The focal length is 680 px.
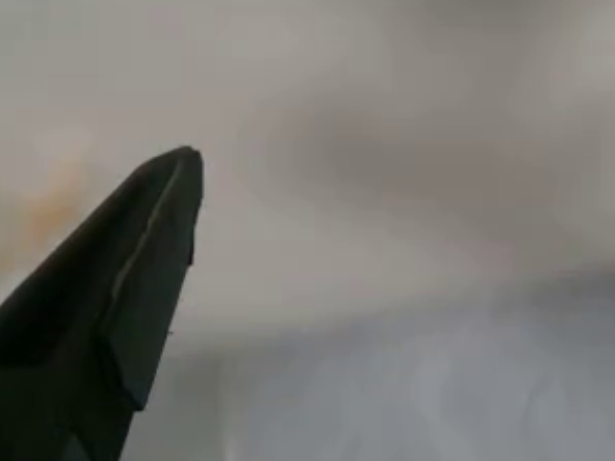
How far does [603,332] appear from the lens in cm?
65.6

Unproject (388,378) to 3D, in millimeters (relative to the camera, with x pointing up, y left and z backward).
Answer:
(-173, -97, -811)

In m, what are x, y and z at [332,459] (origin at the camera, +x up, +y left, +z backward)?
(-0.275, -0.033, -0.850)

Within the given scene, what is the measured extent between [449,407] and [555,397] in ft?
0.406

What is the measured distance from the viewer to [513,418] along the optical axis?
2.328ft

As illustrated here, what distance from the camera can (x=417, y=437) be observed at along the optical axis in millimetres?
780

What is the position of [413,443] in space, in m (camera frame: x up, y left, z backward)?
(-0.240, -0.122, -0.783)

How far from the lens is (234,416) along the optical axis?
3.070 feet

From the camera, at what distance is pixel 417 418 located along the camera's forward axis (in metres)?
0.782

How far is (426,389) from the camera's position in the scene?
0.779m

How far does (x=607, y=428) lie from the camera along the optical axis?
64.9 cm

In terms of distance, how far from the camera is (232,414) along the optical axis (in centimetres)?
93.1

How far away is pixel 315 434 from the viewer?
86.7 centimetres
